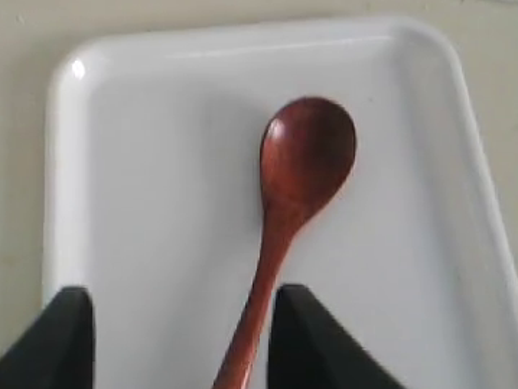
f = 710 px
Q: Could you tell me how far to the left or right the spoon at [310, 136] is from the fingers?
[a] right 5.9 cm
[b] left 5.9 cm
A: [a] right 5.9 cm
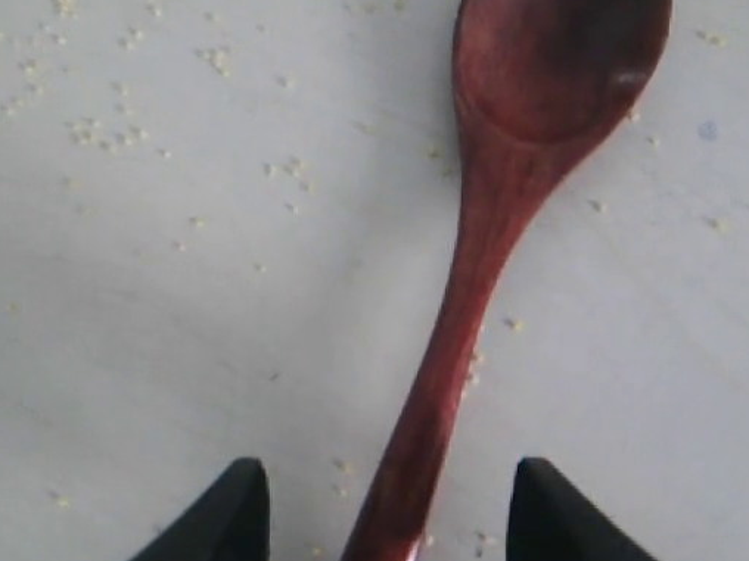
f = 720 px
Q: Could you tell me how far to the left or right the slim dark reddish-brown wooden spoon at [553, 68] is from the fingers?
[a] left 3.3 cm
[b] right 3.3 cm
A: [b] right 3.3 cm
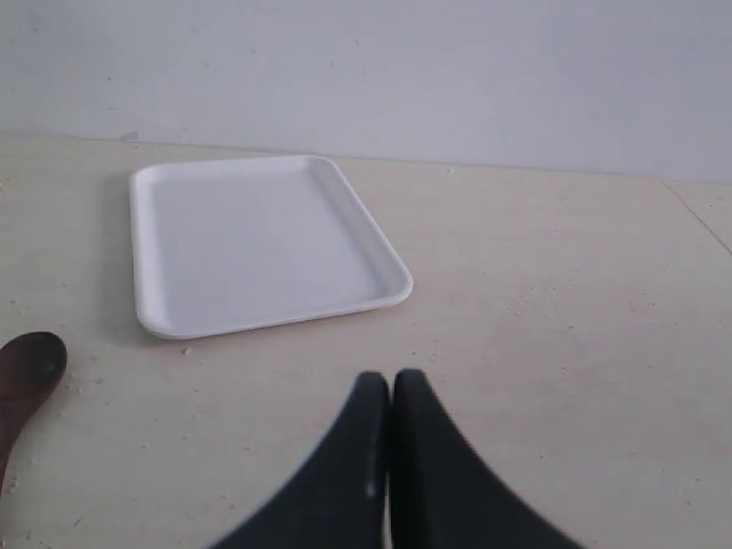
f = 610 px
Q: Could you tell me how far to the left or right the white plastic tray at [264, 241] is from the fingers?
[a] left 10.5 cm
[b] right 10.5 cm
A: [a] left 10.5 cm
